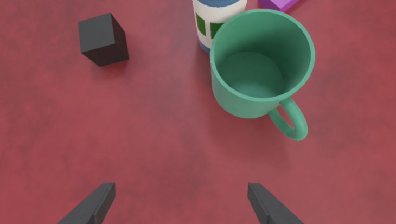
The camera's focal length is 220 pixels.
From this vantage point, how far off is pixel [365, 98]? -> 24.6 cm
From this vantage point, how far off is the bottle at pixel [217, 2]? -> 17.4 cm
From this vantage point, how far off is the mug at pixel [262, 67]? -> 25.8 cm
